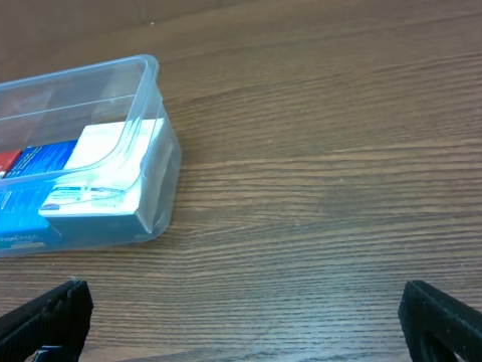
Operator: is the container at <4, 117> more right than the gripper fingers
(yes/no)
Robot: no
